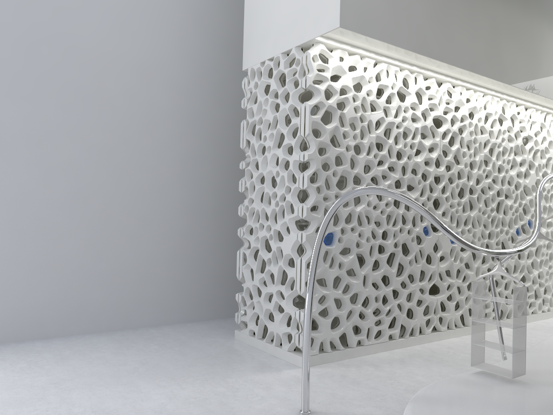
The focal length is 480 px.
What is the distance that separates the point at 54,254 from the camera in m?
5.35

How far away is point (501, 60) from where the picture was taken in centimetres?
576

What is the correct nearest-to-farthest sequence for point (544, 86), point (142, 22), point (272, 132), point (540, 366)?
point (540, 366) < point (272, 132) < point (142, 22) < point (544, 86)

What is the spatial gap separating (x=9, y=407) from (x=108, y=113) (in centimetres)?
342

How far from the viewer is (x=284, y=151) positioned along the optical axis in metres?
4.88

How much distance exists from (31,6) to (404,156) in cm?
443

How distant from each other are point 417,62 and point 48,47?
4.10 m

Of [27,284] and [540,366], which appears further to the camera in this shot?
[27,284]

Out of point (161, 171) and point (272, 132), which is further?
point (161, 171)

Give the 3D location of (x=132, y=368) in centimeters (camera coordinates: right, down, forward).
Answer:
(-131, 146, 435)

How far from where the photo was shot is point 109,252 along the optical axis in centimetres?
570

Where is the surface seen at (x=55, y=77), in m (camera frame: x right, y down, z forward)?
(-2.47, -1.46, 5.37)

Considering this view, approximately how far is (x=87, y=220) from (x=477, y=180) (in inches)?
194

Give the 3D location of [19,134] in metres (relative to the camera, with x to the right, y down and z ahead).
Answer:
(-2.77, -0.79, 5.16)

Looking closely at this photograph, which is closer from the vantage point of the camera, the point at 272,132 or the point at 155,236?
the point at 272,132

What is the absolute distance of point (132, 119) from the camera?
5863mm

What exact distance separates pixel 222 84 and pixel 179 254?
239 centimetres

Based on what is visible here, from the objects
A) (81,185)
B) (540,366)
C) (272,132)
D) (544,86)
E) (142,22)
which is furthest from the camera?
(544,86)

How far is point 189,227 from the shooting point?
6.30 m

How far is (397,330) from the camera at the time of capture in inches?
208

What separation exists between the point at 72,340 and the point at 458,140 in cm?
510

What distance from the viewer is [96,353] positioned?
4806mm

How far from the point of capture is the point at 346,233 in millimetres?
4855
